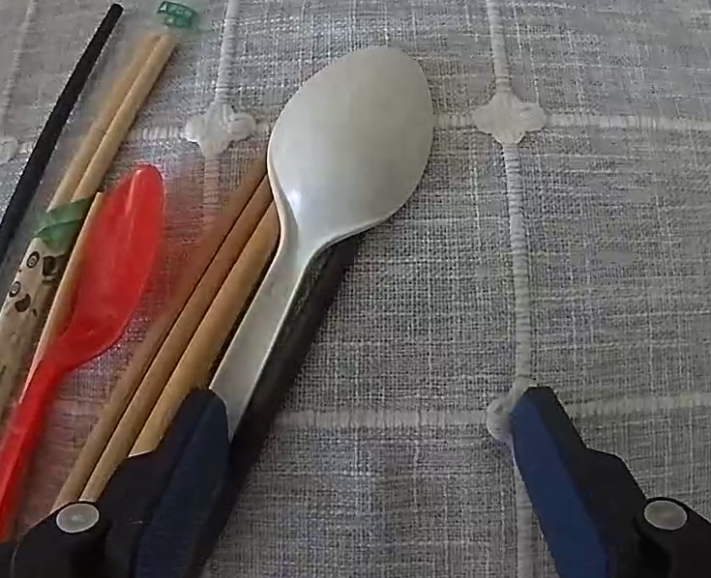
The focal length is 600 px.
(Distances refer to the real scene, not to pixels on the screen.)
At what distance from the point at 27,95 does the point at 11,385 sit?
0.275 feet

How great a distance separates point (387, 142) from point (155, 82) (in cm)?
6.6

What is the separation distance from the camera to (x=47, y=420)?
0.129m

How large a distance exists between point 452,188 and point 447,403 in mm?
48

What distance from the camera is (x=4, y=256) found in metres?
0.138

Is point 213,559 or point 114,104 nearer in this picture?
point 213,559

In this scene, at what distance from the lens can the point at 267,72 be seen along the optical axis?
0.144 meters

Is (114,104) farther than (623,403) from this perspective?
Yes

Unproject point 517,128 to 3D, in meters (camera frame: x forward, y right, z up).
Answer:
(0.135, 0.039, 0.038)

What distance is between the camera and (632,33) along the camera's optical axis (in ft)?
0.452

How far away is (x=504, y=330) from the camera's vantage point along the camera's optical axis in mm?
127

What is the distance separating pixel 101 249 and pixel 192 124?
39 millimetres

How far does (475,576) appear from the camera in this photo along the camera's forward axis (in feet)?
0.380

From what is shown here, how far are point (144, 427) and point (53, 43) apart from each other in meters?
0.117

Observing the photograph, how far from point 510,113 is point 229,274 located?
0.076m

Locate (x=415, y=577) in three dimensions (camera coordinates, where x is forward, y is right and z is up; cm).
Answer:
(11.7, 1.2, -6.2)

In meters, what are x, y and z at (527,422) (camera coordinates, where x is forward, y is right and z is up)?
(0.110, 0.033, -0.026)

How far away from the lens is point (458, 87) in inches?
5.45

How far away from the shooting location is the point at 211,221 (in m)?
0.137

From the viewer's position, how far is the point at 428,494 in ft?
0.396
